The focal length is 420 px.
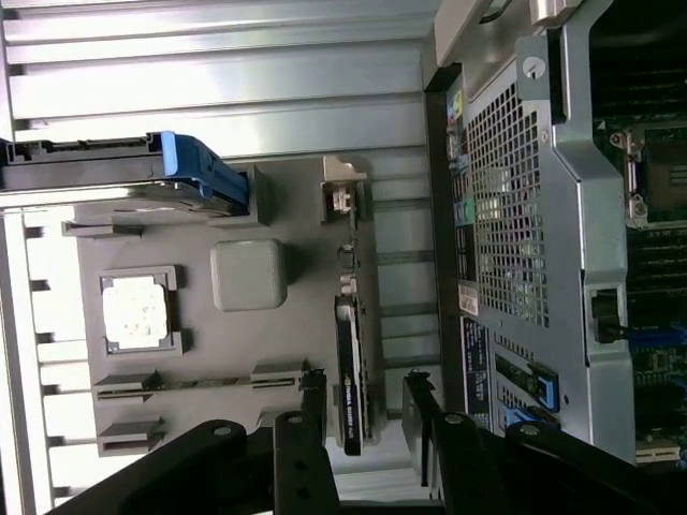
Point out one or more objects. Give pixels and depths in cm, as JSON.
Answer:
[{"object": "gpu", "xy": [350, 364], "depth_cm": 24.0}]

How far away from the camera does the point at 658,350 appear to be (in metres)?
0.307

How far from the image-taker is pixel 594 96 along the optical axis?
0.298 metres

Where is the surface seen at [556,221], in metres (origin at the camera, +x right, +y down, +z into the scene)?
(0.085, -0.016, 0.167)

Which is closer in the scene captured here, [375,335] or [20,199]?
[20,199]

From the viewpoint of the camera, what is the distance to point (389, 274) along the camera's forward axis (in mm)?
317

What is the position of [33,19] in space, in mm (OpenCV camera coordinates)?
(-228, -180, 310)

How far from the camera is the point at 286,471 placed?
81 millimetres

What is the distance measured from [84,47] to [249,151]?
5.73 inches

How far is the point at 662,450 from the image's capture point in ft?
0.975

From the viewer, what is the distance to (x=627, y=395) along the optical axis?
0.154 m

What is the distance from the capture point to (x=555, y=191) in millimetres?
166

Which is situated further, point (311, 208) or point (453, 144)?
point (311, 208)

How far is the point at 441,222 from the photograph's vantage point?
0.992 feet

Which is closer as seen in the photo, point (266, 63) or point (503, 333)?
point (503, 333)

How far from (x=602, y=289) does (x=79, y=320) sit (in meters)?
0.338

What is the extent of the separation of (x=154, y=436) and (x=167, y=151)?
0.770 feet

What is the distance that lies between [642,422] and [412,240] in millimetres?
215
